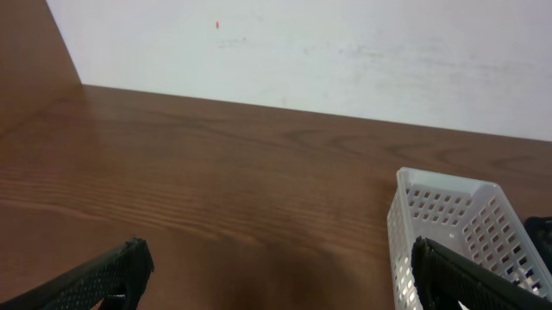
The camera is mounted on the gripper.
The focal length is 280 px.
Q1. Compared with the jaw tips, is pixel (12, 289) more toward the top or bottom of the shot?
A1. Bottom

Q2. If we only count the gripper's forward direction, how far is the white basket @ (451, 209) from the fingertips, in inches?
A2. Approx. 9 in

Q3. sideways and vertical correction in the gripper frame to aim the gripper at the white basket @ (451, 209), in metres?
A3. Right 0.24 m, then down 0.16 m

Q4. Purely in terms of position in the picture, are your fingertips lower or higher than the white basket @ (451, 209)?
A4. Lower

